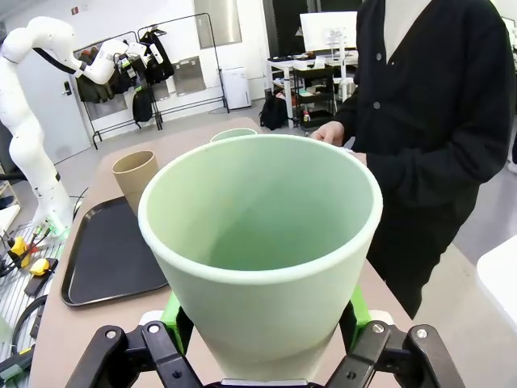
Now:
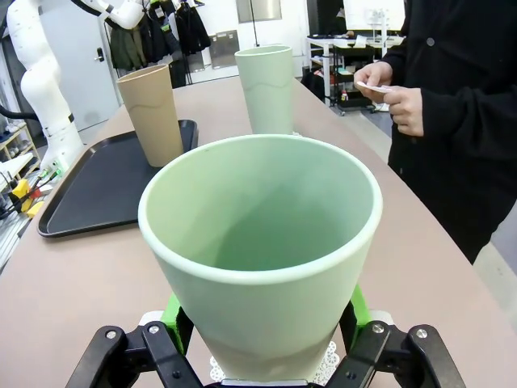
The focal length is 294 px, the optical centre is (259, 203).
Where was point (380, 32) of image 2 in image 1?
[338, 50]
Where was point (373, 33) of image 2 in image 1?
[331, 51]
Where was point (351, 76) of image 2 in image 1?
[312, 98]
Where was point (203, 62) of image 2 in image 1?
[168, 90]
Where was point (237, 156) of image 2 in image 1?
moved
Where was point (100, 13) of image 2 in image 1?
[74, 71]
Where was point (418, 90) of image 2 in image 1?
[364, 155]
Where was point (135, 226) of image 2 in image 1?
[148, 294]
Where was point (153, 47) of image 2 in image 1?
[119, 78]
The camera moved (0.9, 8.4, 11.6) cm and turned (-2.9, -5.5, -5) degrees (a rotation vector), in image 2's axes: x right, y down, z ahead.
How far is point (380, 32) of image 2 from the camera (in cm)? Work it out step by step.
Same point in image 1: (338, 50)
Lens distortion: too large to triangulate
Estimated depth: about 265.8 cm
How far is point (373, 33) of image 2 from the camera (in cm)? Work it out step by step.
Same point in image 1: (331, 51)
Lens distortion: too large to triangulate
Estimated depth: about 261.0 cm
